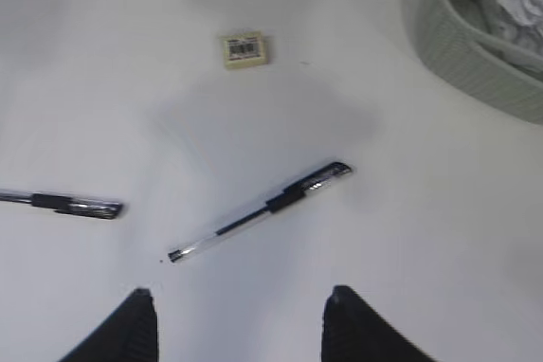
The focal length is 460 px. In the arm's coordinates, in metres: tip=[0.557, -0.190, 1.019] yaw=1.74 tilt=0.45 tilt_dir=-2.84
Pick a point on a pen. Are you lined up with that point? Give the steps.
Pen: at (260, 212)
Where the gripper would land: (251, 243)
Offset right in the image ~ 0.006 m
Offset up in the image ~ 0.023 m
Image right, in the arm's axes = (cos(yaw), sin(yaw)) = (cos(1.74), sin(1.74)) = (-0.168, 0.986)
Image up, in the arm's axes = (-sin(yaw), cos(yaw)) = (-0.986, -0.168)
Move = offset right * image right + offset up * image up = 0.006 * (-0.168, 0.986) + 0.023 * (-0.986, -0.168) = (-0.024, 0.002) m
Target = tip + move = (0.557, -0.190) + (-0.024, 0.002) = (0.533, -0.188) m
Length of the move = sqrt((-0.024)**2 + 0.002**2) = 0.024 m
Lined up (within 0.02 m)? 0.024 >= 0.02, so no
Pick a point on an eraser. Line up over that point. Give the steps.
Eraser: at (246, 47)
Where the gripper would land: (251, 243)
Offset right in the image ~ -0.003 m
Offset up in the image ~ 0.149 m
Image right, in the arm's axes = (cos(yaw), sin(yaw)) = (cos(1.74), sin(1.74)) = (-0.168, 0.986)
Image up, in the arm's axes = (-sin(yaw), cos(yaw)) = (-0.986, -0.168)
Move = offset right * image right + offset up * image up = -0.003 * (-0.168, 0.986) + 0.149 * (-0.986, -0.168) = (-0.146, -0.028) m
Target = tip + move = (0.557, -0.190) + (-0.146, -0.028) = (0.411, -0.218) m
Length of the move = sqrt((-0.146)**2 + (-0.028)**2) = 0.149 m
Lined up before the move (within 0.02 m)? 0.149 >= 0.02, so no
